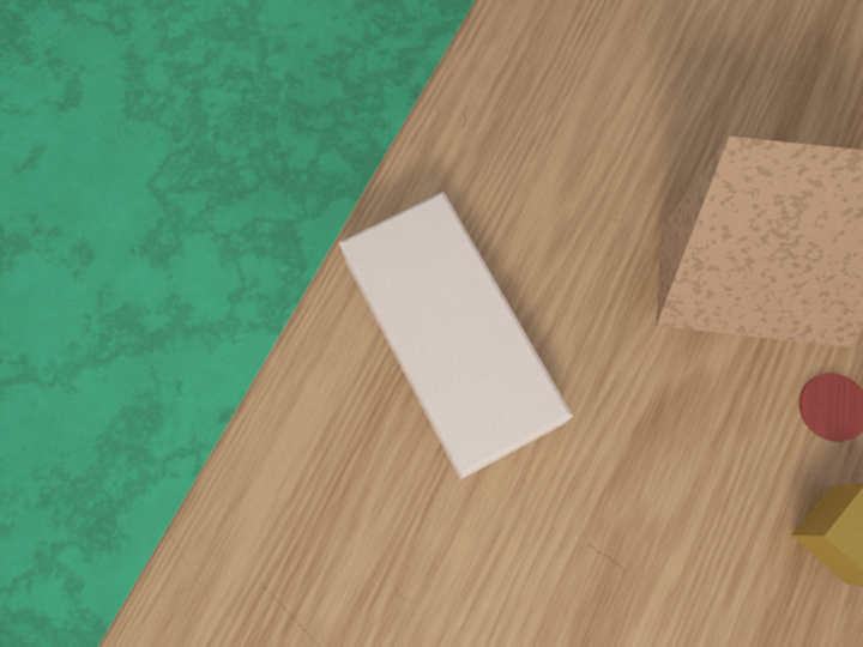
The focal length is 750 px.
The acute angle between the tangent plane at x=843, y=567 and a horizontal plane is 90 degrees.
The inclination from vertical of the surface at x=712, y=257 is 29 degrees.
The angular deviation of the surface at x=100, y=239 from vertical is 90 degrees.
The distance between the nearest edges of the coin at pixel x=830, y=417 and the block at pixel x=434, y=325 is 8.8 cm.
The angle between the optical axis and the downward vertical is 15 degrees.
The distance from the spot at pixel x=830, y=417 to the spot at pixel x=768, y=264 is 6.4 cm.
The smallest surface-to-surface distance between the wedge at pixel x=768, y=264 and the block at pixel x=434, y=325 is 5.1 cm.
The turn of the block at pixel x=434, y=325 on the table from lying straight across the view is 62 degrees.
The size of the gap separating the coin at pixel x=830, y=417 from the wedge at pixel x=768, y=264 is 1.1 cm.
